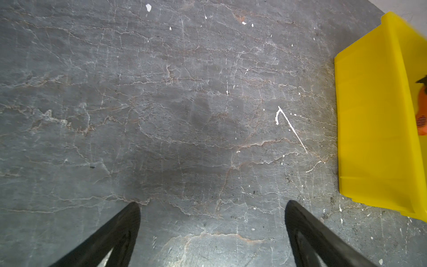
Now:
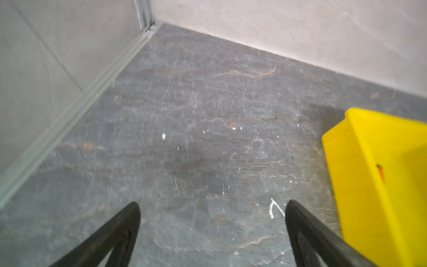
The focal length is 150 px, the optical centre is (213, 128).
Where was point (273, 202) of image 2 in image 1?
[279, 110]
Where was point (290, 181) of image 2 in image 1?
[299, 93]
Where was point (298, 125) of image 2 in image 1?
[314, 39]
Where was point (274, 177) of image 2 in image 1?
[284, 86]
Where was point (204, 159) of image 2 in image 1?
[205, 51]
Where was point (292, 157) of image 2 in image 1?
[304, 70]
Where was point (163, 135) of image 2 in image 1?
[149, 6]
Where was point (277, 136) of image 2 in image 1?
[291, 45]
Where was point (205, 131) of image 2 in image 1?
[207, 17]
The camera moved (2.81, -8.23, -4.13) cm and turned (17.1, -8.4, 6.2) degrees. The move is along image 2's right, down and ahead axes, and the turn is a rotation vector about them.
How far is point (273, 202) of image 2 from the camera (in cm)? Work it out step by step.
Match in image 1: (279, 110)
Lens distortion: small, but non-square pixels can throw off triangulation
Depth by eye ~ 23.2 cm
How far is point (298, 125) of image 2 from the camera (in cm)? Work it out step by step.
Match in image 1: (314, 39)
Lens distortion: small, but non-square pixels can throw off triangulation
Depth by eye ~ 31.5 cm
